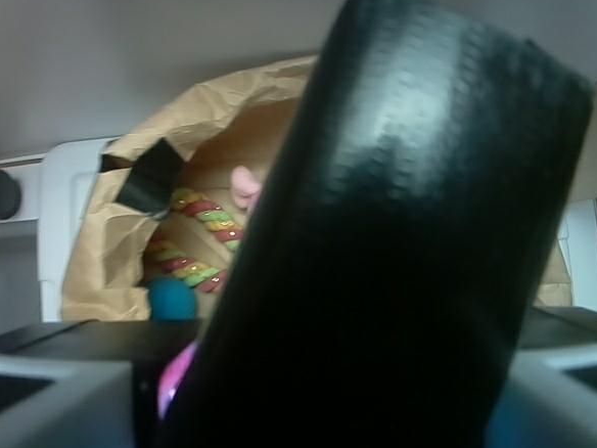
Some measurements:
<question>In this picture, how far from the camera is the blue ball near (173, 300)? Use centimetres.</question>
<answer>22.1 centimetres</answer>
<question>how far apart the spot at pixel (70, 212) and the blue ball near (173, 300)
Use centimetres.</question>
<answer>11.6 centimetres</answer>
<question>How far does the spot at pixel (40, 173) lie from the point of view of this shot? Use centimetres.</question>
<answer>25.8 centimetres</answer>
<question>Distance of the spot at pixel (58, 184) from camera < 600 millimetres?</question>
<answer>yes</answer>
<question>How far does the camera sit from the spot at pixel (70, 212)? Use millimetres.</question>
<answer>252 millimetres</answer>
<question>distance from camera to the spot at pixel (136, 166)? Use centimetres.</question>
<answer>15.5 centimetres</answer>
